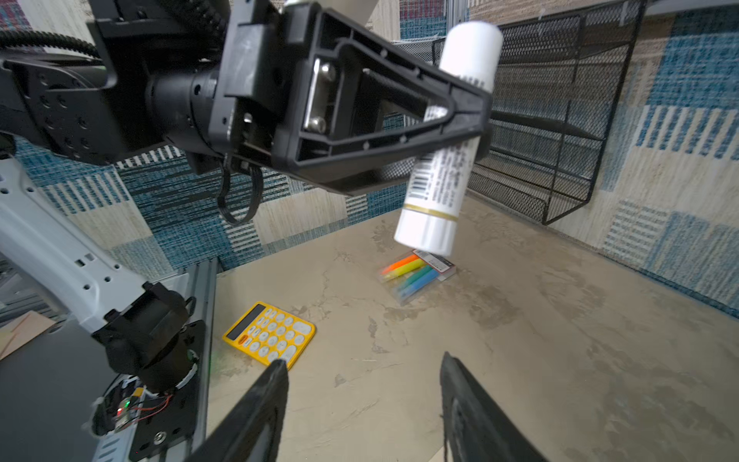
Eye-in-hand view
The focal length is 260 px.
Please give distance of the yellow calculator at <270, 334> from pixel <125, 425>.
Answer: The distance is about 20.0 centimetres.
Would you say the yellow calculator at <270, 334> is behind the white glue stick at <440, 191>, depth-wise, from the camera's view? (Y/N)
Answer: Y
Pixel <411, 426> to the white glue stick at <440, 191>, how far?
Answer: Around 31.2 centimetres.
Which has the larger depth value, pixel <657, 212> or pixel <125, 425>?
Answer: My answer is pixel <657, 212>.
